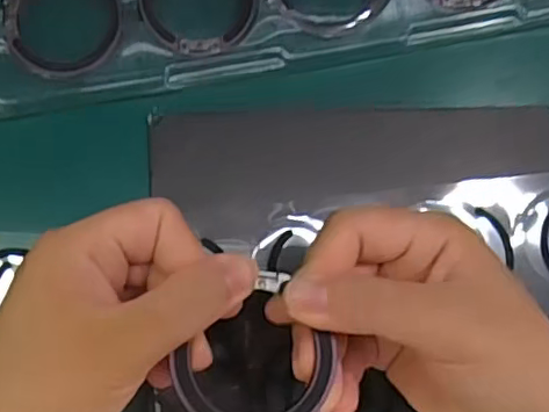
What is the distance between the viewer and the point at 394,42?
341 millimetres

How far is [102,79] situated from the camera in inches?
12.28

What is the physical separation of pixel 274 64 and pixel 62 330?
0.19m

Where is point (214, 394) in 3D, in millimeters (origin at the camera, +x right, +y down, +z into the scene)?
(-29, 90, 306)

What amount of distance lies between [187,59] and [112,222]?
0.13 metres

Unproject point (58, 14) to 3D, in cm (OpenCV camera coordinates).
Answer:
(-10.5, -9.3, 31.4)

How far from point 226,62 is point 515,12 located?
14.9 centimetres

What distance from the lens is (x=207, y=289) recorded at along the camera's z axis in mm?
205

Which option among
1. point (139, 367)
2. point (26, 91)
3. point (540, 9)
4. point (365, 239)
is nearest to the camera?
point (139, 367)

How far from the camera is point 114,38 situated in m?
0.32

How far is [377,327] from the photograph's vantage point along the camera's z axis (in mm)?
216

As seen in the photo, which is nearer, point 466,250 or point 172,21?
point 466,250

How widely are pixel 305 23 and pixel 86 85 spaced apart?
0.373ft

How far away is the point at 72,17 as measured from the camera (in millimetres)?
314

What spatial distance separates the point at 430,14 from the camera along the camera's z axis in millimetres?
344

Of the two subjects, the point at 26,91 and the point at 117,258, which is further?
the point at 26,91

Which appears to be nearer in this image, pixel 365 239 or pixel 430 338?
pixel 430 338

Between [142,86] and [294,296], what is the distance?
0.490ft

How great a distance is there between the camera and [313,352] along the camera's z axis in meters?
0.23

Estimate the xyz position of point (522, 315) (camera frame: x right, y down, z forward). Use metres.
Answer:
(0.085, 0.038, 0.234)

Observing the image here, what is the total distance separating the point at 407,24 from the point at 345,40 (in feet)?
0.10

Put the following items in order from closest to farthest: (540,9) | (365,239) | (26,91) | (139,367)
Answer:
1. (139,367)
2. (365,239)
3. (26,91)
4. (540,9)

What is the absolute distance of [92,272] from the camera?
0.671 ft
